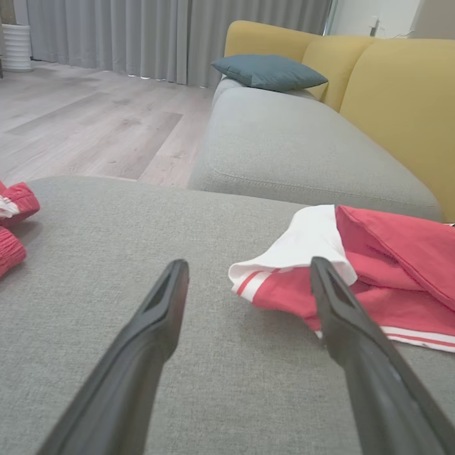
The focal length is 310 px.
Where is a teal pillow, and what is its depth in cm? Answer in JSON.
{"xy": [273, 73], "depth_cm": 155.2}
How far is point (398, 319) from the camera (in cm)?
26.3
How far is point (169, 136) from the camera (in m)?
1.80
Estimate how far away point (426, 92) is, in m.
0.87
